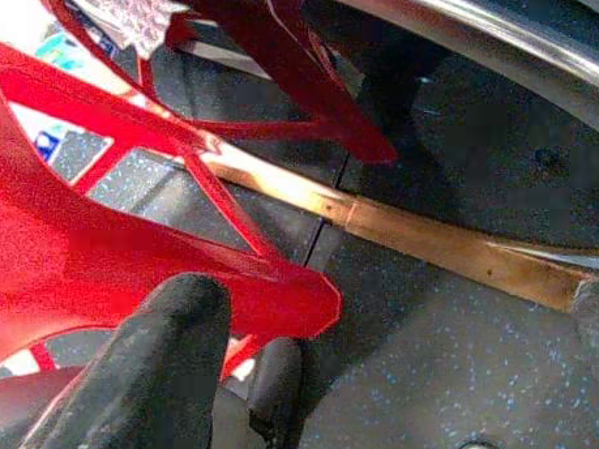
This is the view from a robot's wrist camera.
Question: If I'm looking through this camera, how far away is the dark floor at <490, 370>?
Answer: Roughly 57.4 cm from the viewpoint.

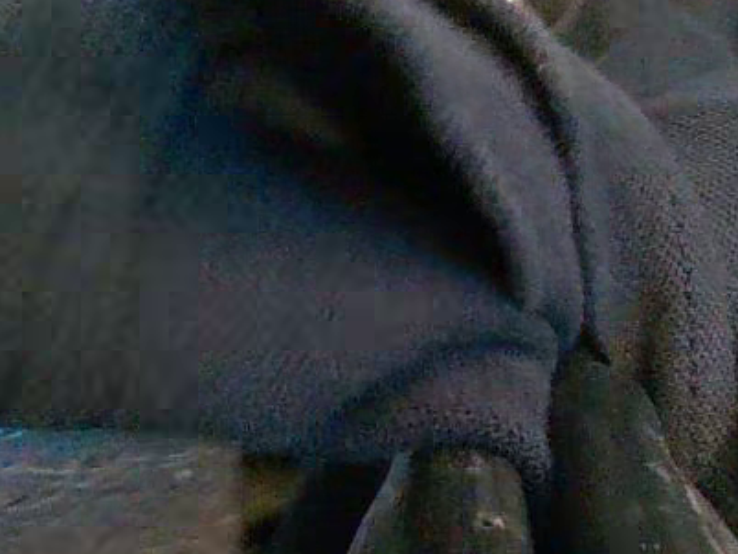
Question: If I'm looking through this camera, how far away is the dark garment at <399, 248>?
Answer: Roughly 7.1 cm from the viewpoint.

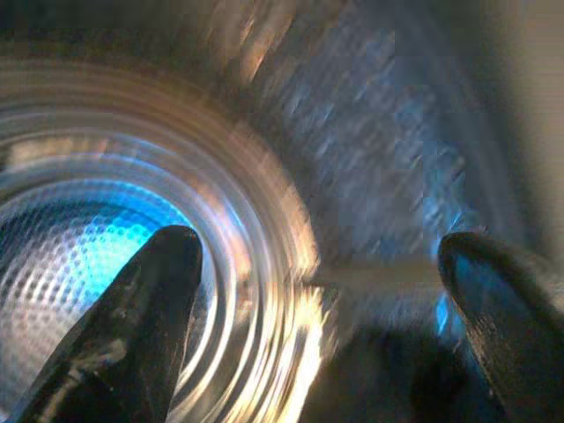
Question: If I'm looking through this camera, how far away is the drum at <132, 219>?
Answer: Roughly 50.0 cm from the viewpoint.

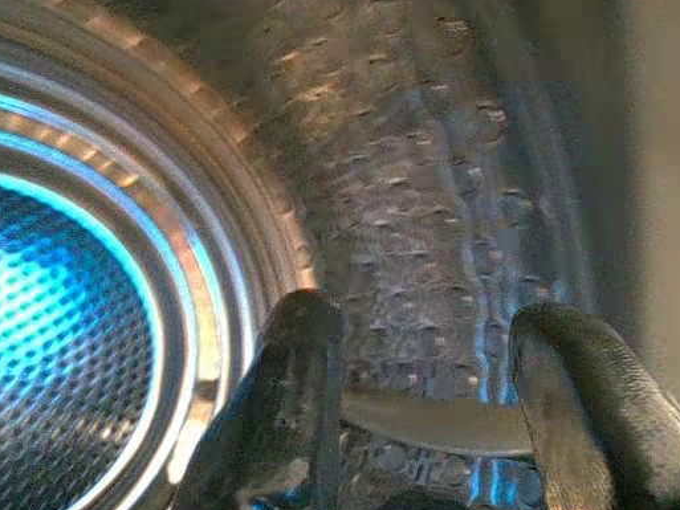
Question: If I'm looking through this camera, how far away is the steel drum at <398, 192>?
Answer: Roughly 41.2 cm from the viewpoint.

